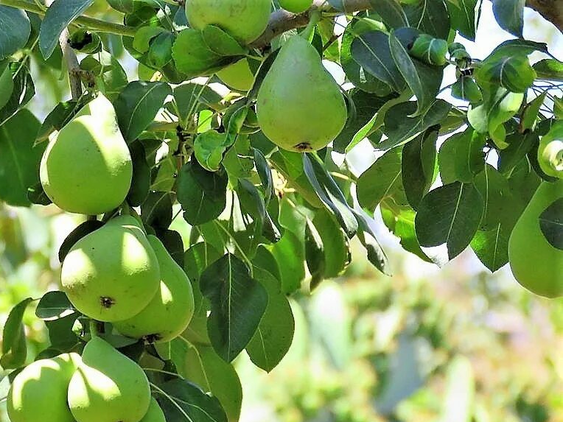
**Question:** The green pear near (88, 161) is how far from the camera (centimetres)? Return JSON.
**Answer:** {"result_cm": 93.6}

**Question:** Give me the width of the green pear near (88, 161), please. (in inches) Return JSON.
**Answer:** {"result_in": 2.3}

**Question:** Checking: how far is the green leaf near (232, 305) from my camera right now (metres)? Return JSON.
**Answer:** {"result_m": 1.067}

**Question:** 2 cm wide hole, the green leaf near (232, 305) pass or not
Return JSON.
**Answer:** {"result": false}

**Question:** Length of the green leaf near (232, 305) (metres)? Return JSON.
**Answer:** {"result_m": 0.076}

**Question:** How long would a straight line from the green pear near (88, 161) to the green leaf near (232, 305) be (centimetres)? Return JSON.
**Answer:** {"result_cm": 18.8}

